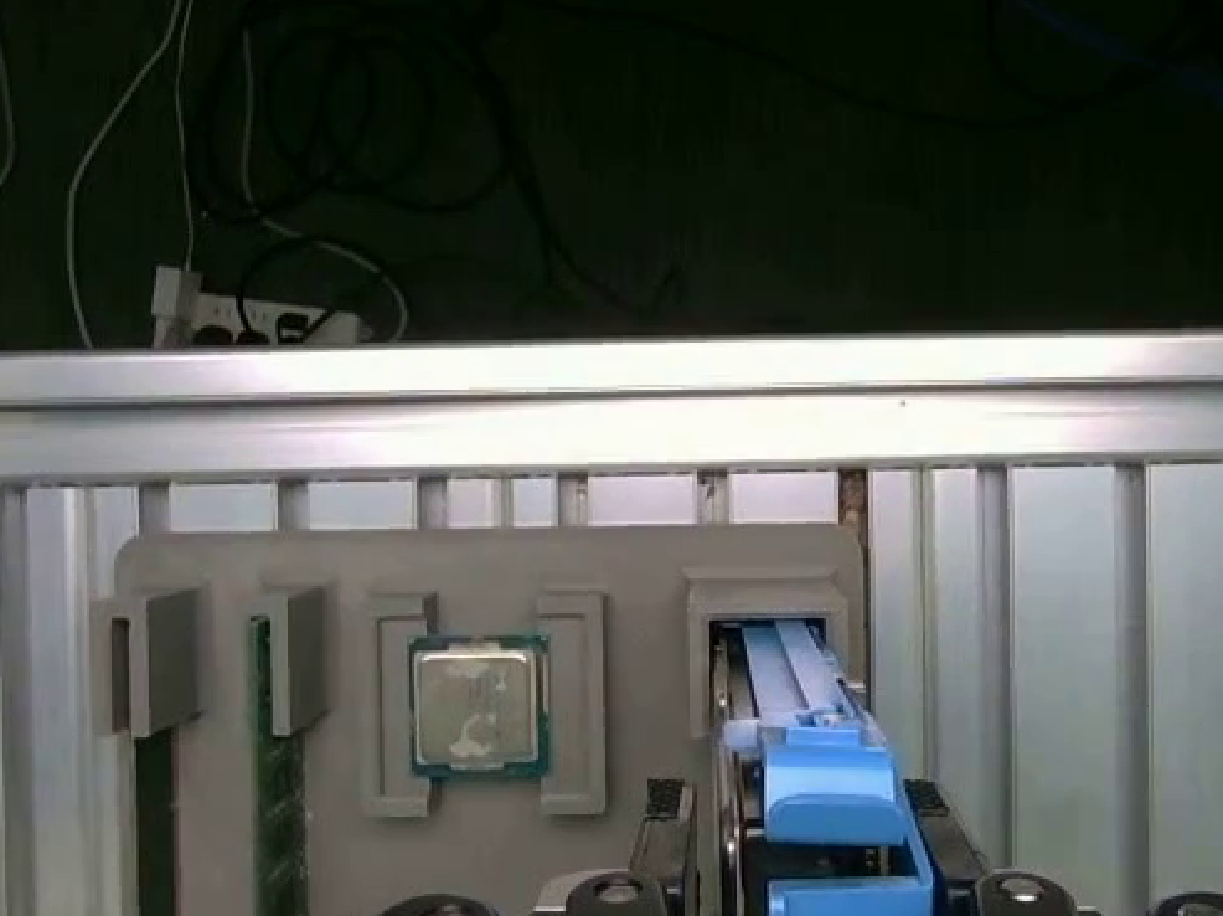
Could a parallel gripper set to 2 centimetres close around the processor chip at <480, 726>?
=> Nope.
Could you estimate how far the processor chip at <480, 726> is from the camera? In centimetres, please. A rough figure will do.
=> 26 centimetres.
